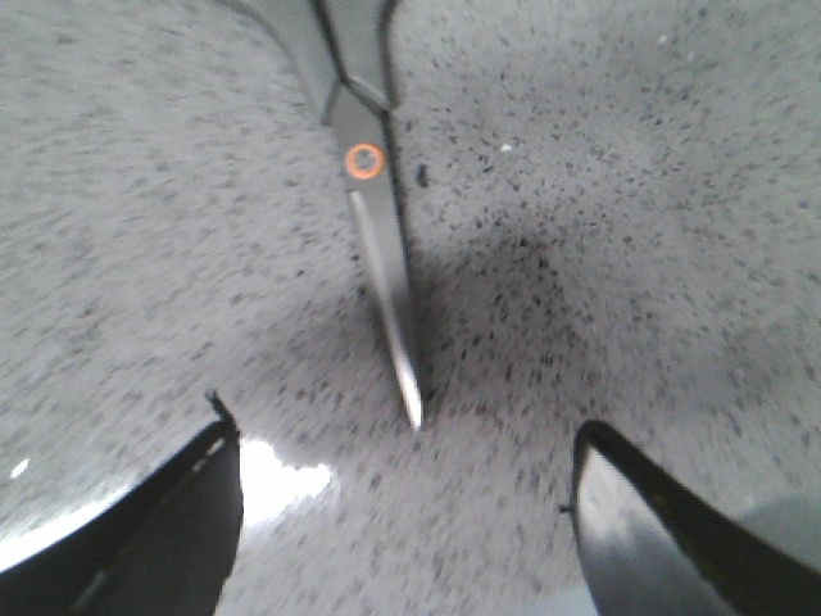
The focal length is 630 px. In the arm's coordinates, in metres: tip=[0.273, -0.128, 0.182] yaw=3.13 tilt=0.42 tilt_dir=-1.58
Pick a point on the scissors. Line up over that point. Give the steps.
Scissors: pixel (331, 37)
Where the gripper would land: (416, 412)
Error right in the image ≈ -0.022 m
Error up in the image ≈ 0.116 m
Image right, in the arm's axes = (cos(yaw), sin(yaw)) = (cos(3.13), sin(3.13)) = (-1.000, 0.012)
Image up, in the arm's axes = (-sin(yaw), cos(yaw)) = (-0.012, -1.000)
Move = error right × image right + error up × image up = -0.022 × (-1.000, 0.012) + 0.116 × (-0.012, -1.000) = (0.021, -0.116) m
Goal = tip + move = (0.273, -0.128) + (0.021, -0.116) = (0.294, -0.244) m
Length of the move = √(0.021² + (-0.116)²) = 0.118 m
Already lined up (within 0.02 m)? 0.118 ≥ 0.02, so no
